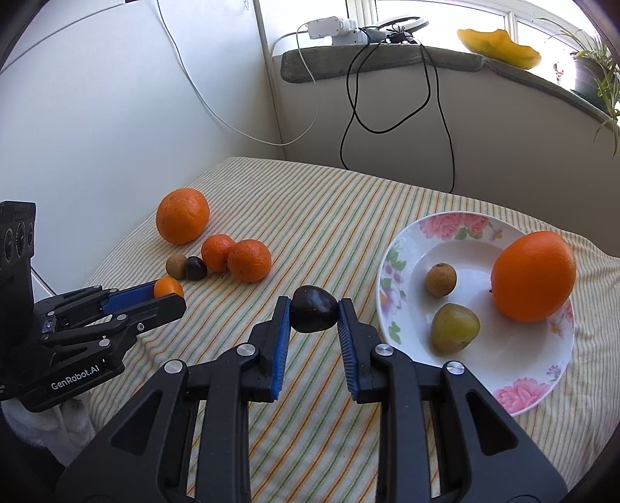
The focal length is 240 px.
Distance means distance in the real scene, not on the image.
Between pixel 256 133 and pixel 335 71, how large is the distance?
225mm

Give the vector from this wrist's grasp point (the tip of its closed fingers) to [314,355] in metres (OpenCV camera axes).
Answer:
(0.001, 0.039, 0.022)

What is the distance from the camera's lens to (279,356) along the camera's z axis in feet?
0.257

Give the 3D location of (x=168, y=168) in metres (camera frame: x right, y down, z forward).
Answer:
(-0.248, -0.132, 0.343)

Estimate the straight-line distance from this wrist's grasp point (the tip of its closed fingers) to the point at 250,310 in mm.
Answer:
77

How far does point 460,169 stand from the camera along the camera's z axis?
0.385m

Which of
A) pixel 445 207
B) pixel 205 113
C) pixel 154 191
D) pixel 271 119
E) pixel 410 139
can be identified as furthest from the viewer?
pixel 271 119

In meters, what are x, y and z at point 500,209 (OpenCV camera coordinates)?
(0.233, -0.044, 0.225)

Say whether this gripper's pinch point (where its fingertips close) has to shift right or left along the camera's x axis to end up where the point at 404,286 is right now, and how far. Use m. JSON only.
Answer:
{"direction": "right", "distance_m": 0.064}

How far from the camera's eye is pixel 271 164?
37.0 cm

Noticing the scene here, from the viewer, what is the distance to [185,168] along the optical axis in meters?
0.373

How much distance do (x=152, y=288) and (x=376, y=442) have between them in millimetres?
181

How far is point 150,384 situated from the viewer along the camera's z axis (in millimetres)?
53

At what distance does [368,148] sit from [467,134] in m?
0.211

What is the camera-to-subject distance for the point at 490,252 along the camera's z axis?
0.555ft

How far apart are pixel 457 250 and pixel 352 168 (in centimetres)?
37.8

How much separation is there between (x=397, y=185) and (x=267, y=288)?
0.660 feet

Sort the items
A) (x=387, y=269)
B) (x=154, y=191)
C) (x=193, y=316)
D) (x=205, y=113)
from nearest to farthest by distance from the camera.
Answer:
(x=387, y=269)
(x=193, y=316)
(x=154, y=191)
(x=205, y=113)

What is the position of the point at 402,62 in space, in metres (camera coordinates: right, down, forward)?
(0.157, -0.318, 0.302)

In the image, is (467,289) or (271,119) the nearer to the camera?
(467,289)

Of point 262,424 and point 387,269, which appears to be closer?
point 262,424

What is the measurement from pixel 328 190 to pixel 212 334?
207 millimetres

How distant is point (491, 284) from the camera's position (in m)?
0.139

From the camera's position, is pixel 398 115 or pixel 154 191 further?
pixel 398 115

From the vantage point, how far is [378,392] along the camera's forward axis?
0.064m

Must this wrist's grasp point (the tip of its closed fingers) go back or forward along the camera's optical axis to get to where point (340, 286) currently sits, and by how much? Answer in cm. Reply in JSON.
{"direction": "forward", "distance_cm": 6.2}

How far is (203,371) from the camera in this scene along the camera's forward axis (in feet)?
0.227
